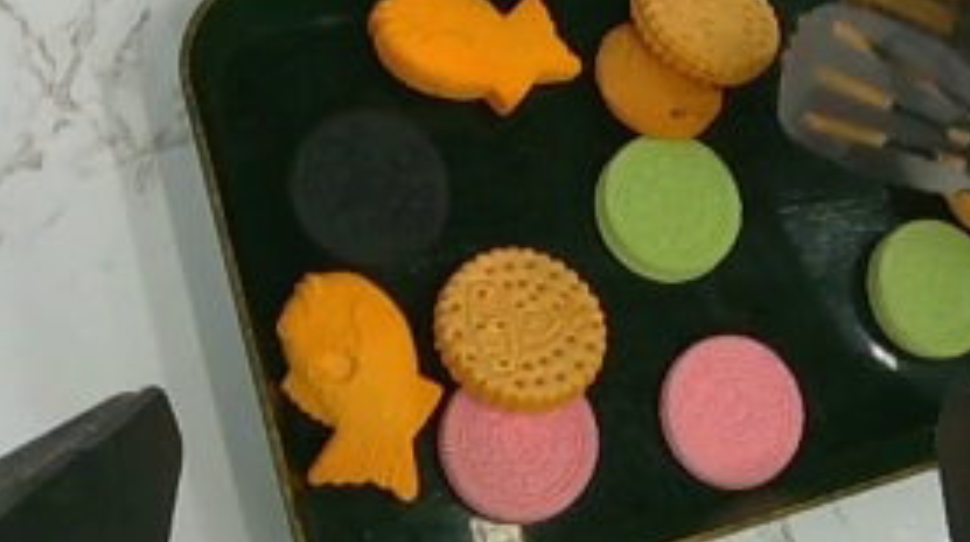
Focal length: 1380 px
If I exchange the positions of the orange cookie located at (660, 103) and the round black cookie located at (372, 190), which way does the orange cookie located at (660, 103) travel in this photo, right or left? Left
Suppose a bug flipped the camera feed horizontally. Would the orange cookie located at (660, 103) then show up to the right or left of the round black cookie located at (372, 190)? Left
A puck slides from the black tray located at (278, 54) horizontally toward the right border of the image. Will it go over the image's central vertical line? Yes
